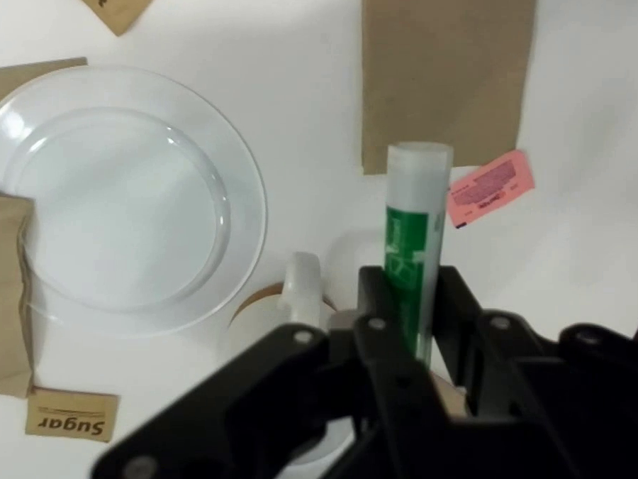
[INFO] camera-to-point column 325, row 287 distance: 382 mm
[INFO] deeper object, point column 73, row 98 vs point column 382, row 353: point column 73, row 98
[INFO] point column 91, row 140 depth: 324 mm
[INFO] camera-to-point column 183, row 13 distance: 304 mm
